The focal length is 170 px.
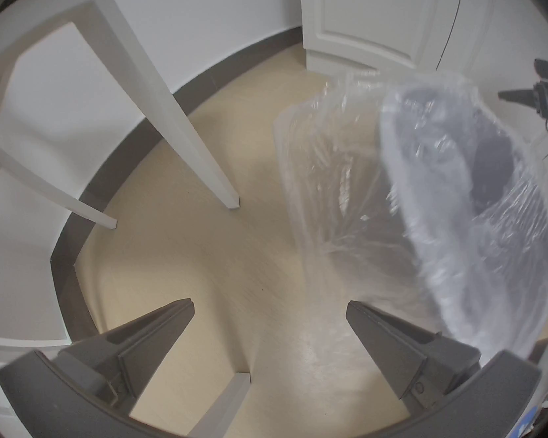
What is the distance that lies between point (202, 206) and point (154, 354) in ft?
1.07

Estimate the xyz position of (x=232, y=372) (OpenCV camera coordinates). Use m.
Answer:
(-0.071, 0.276, 0.236)

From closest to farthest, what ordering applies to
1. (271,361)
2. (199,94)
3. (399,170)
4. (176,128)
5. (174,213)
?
(399,170) → (176,128) → (271,361) → (174,213) → (199,94)

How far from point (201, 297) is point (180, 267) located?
0.248 ft

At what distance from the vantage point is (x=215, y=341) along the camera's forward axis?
25.8 cm

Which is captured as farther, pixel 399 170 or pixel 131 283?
pixel 131 283

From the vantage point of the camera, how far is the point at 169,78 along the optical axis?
362 mm

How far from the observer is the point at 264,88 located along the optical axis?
485 millimetres

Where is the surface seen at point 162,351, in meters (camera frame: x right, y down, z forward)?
(-0.051, 0.061, 0.057)

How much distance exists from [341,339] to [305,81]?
2.317 feet

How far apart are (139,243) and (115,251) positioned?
0.10 metres

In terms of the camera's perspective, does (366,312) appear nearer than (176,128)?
Yes

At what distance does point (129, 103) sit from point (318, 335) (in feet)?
2.27

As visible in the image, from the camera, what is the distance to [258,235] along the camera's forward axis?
1.024ft

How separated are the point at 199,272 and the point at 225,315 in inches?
3.65

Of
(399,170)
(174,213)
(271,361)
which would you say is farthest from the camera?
(174,213)

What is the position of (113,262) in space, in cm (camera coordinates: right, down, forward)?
(-42.2, 11.5, 33.5)

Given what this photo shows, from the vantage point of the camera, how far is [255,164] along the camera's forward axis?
0.37 meters

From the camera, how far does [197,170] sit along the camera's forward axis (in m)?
0.21

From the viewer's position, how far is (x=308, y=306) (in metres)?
0.26

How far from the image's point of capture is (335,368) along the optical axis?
0.729ft

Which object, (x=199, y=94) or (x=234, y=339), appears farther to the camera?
(x=199, y=94)

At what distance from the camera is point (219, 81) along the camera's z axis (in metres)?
0.49
